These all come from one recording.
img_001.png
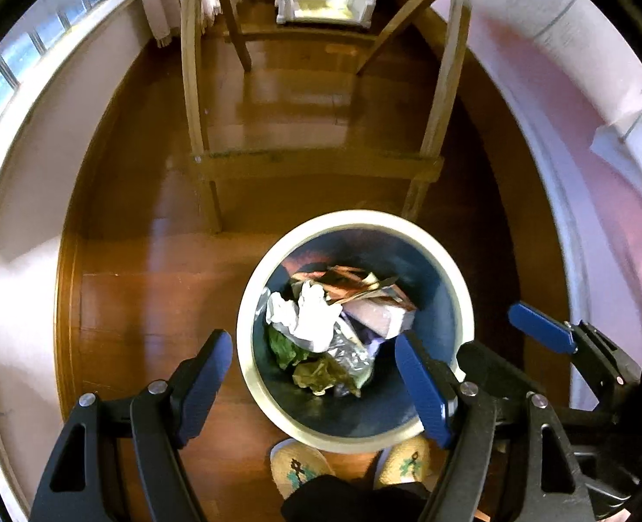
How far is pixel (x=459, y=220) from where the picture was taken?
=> About 55 cm from the camera.
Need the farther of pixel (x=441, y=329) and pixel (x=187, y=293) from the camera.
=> The farther one is pixel (x=187, y=293).
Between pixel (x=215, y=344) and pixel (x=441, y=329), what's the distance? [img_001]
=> It's about 26 cm.
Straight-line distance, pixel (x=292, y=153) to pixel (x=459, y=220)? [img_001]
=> That's roughly 41 cm.
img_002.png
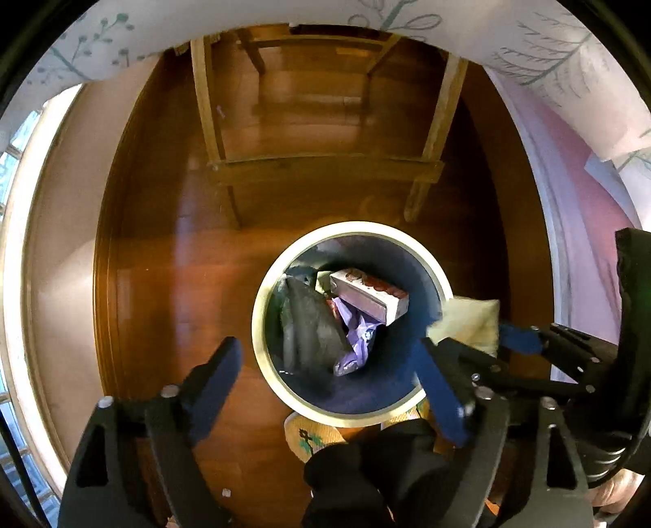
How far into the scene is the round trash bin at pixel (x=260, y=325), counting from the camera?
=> About 24 cm from the camera.
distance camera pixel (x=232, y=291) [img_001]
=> Pixel (x=232, y=291) sits about 44 cm away.
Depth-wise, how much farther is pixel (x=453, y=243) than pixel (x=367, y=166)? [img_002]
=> Something like 16 cm.
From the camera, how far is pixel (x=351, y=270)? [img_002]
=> 41 cm, roughly.
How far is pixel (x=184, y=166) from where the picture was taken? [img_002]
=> Roughly 49 cm from the viewpoint.
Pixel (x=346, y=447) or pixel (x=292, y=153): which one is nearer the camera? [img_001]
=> Closer: pixel (x=346, y=447)
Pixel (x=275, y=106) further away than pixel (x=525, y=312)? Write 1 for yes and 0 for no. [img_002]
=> 1
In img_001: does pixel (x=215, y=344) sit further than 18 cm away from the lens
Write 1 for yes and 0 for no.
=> 0
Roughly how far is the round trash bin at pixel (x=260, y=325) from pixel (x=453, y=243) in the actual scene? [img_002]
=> It comes to 49 cm.
